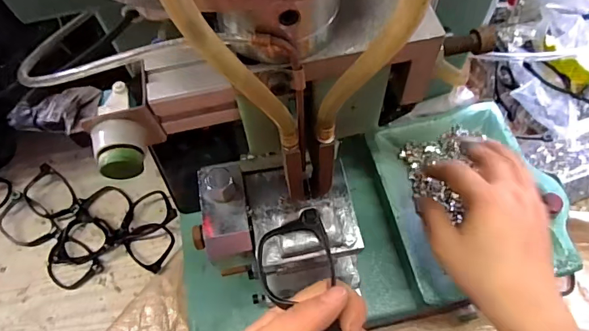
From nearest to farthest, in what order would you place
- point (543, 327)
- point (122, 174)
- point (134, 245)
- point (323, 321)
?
1. point (122, 174)
2. point (323, 321)
3. point (543, 327)
4. point (134, 245)

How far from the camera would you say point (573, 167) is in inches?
18.34

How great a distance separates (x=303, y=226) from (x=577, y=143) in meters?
0.373

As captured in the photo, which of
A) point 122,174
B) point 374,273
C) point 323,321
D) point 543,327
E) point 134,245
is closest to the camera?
point 122,174

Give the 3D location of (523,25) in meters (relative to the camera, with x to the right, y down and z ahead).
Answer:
(0.301, -0.184, 0.562)

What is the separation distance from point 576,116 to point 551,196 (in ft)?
0.513

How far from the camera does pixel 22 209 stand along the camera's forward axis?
0.488m

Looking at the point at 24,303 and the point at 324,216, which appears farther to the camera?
the point at 24,303

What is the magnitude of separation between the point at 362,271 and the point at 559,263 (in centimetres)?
17.5

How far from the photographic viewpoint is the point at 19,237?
47.8cm

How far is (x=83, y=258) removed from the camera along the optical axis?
46.3 cm

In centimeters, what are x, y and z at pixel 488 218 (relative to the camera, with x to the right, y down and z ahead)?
(13.7, 3.8, 30.3)

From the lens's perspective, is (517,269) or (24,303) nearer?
(517,269)

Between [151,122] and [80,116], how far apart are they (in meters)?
0.033

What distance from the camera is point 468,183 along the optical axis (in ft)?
1.053

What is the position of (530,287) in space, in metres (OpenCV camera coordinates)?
(0.155, 0.080, 0.280)

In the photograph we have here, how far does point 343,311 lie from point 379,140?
24.4 cm

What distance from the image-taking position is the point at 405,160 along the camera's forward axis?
0.441m

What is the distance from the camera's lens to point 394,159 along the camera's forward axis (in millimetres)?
440

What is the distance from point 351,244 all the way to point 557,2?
1.638 ft

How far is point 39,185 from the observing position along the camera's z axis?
50.4 cm

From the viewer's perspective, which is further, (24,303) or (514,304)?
(24,303)

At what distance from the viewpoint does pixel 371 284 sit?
409 mm
